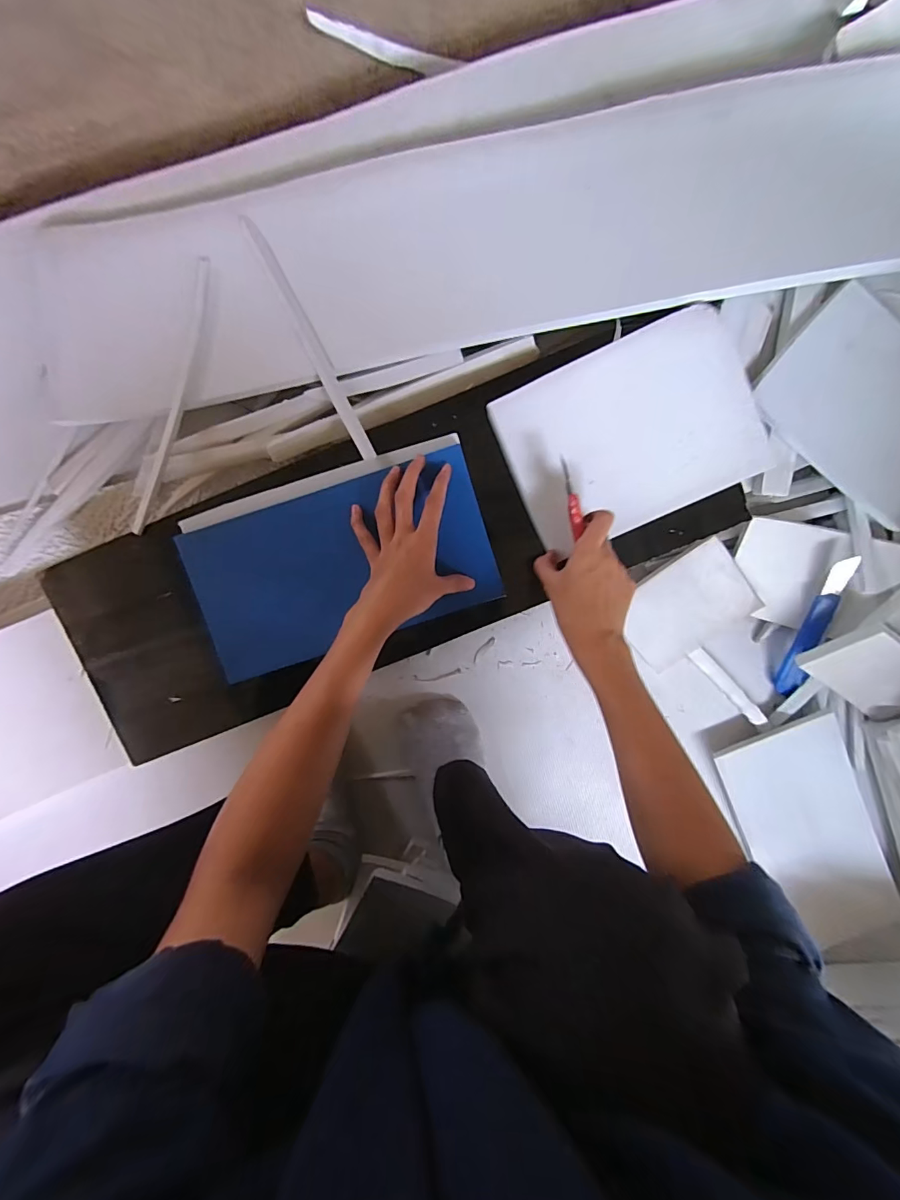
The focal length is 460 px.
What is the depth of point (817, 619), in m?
0.489
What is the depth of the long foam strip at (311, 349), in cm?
45.7
